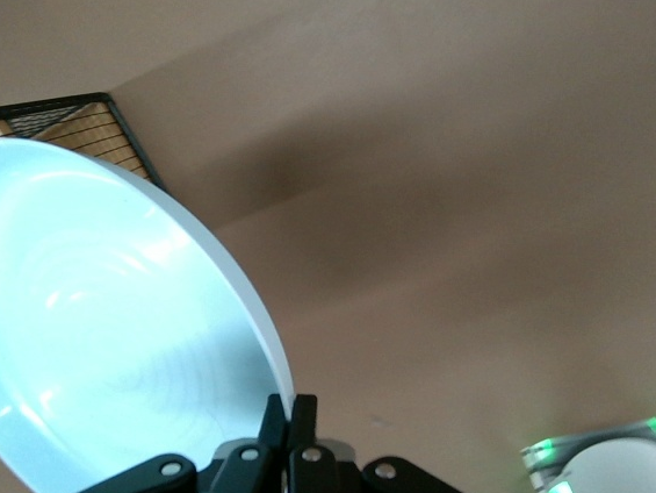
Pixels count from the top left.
Depth of point [206, 220] minus depth of the plate @ [89, 328]? Report lengths in mm. Answer in JSON. -> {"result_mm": 346}
Less than 200 mm from the camera: is that where point [298, 9] is? Answer in JSON. -> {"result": false}
What's the camera's distance to point [211, 218]? Report lengths in mm. Answer in JSON. -> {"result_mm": 524}
Say whether point [530, 186] is located less than 800 mm from the camera that shot this. Answer in JSON. -> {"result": true}
So how far away from us is point [491, 228] in this picture? Report lengths in mm. Answer in JSON. -> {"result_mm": 488}
